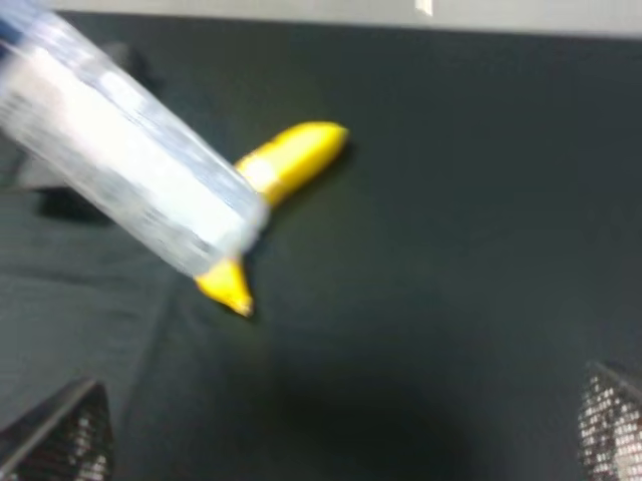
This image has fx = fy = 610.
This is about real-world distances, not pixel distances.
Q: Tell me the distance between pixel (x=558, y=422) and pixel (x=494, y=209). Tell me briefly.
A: Best guess: 178 mm.
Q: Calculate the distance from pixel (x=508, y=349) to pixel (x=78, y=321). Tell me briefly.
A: Around 318 mm.
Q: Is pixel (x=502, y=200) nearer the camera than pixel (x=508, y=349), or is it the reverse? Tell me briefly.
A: I'd say pixel (x=508, y=349).
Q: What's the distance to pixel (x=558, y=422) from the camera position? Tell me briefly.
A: Somewhere near 398 mm.
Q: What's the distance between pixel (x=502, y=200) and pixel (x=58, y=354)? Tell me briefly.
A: Around 366 mm, point to point.
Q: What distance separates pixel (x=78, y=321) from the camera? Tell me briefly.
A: About 469 mm from the camera.
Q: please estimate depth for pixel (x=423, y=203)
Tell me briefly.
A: It's roughly 513 mm from the lens.
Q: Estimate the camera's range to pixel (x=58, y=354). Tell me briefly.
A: 453 mm.
